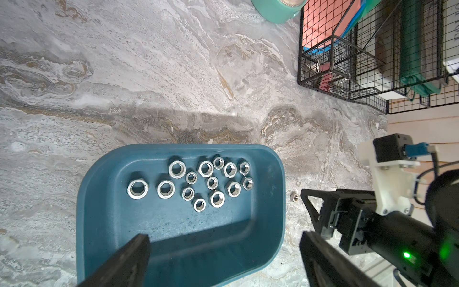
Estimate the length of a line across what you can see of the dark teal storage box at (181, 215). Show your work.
Actual size ≈ 24.8 cm
Edge pixels: (77, 215), (285, 216)
Apparent size = √((285 − 77)² + (216 − 215)²) = 208 px
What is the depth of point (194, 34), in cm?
24.8
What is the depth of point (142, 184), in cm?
21.5
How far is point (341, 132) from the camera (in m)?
0.411
